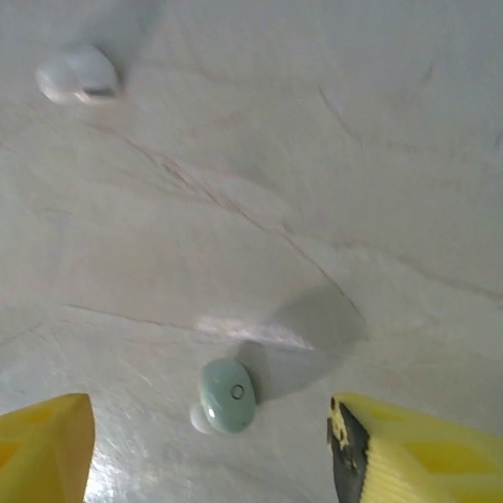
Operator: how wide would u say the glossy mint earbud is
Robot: 17 mm
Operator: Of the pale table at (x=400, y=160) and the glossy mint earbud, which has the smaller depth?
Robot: the pale table
